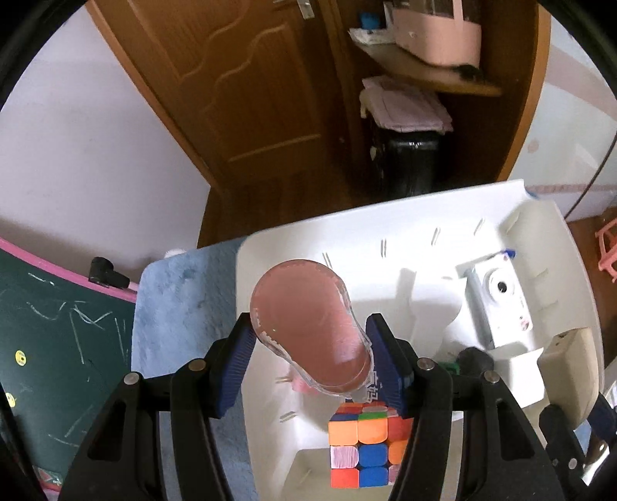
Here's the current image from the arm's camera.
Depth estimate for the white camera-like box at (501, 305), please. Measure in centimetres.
17.0
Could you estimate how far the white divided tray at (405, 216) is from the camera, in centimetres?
18.8
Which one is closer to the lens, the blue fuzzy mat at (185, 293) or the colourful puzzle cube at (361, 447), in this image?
colourful puzzle cube
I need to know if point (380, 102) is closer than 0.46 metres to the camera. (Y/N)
N
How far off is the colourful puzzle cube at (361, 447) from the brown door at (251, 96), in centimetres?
114.2
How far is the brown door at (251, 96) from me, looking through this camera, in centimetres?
84.6
